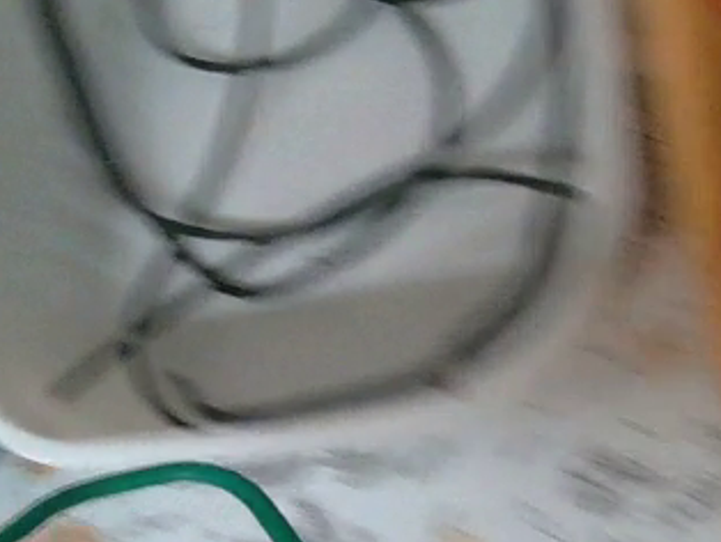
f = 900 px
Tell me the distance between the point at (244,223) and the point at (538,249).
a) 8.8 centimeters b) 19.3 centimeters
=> a)
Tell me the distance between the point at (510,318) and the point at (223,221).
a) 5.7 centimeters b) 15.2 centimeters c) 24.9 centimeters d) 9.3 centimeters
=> d)
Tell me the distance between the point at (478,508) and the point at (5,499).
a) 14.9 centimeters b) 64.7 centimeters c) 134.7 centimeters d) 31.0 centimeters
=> a)
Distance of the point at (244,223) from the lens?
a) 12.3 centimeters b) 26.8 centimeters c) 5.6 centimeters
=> b)
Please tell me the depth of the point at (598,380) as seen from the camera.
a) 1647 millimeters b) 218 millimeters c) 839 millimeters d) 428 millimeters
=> b)
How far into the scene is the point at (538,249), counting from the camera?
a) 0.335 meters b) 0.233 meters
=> b)
